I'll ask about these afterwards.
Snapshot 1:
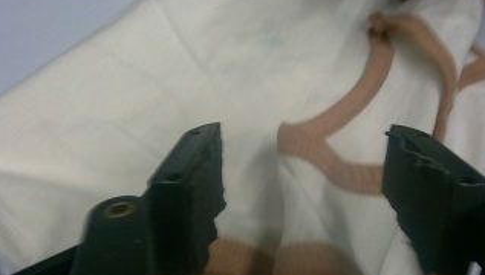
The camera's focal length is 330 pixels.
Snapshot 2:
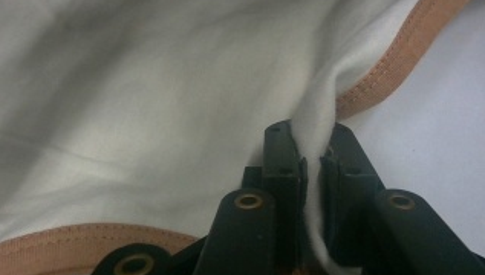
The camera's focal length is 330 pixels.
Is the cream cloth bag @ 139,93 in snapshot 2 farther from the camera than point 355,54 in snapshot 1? No
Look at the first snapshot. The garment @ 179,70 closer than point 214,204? No
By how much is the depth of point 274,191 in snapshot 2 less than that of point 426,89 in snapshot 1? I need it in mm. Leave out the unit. 94
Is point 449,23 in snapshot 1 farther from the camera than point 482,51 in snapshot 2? Yes
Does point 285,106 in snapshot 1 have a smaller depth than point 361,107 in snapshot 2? No
